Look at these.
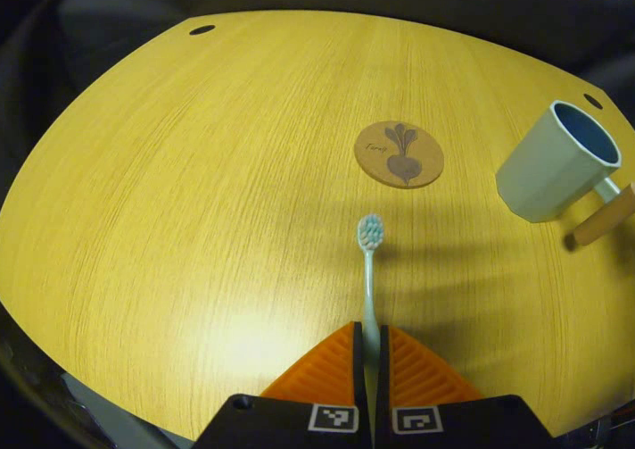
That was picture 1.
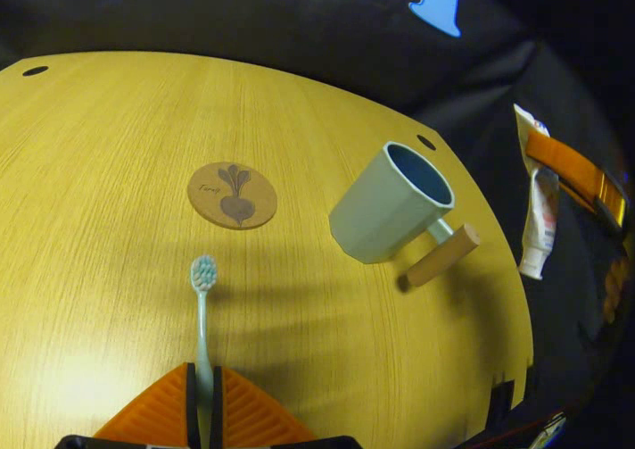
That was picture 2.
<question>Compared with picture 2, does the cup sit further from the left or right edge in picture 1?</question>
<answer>left</answer>
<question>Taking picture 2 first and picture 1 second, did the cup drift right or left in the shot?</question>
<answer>right</answer>
